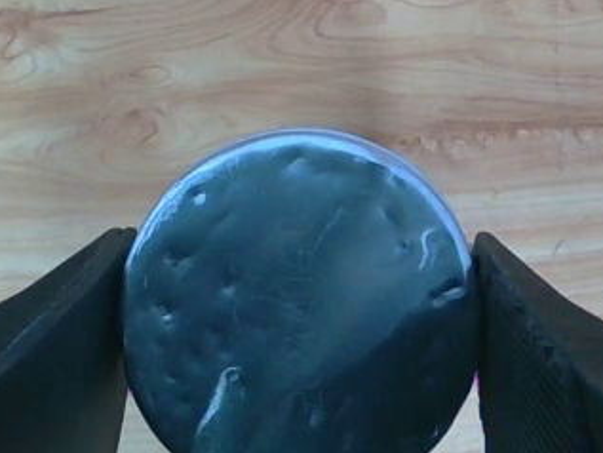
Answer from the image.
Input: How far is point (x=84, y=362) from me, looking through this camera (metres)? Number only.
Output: 0.118
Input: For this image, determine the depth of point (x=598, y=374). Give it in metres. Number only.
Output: 0.082
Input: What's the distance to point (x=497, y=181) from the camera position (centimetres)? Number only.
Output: 27.3
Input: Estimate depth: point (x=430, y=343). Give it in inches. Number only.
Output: 4.9
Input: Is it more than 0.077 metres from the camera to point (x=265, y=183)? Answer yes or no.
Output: yes
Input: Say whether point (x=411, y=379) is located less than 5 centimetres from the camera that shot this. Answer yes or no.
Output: no
